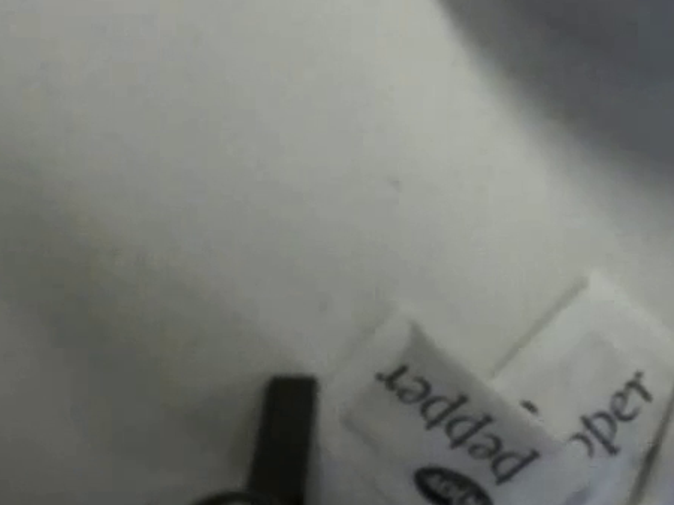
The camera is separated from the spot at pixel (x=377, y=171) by 0.15m.
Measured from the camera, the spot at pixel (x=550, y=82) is 0.15m away.
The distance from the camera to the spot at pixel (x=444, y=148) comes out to 0.15m.
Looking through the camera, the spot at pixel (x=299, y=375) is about 0.16m away.
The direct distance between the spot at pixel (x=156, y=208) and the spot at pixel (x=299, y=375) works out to 0.03m.
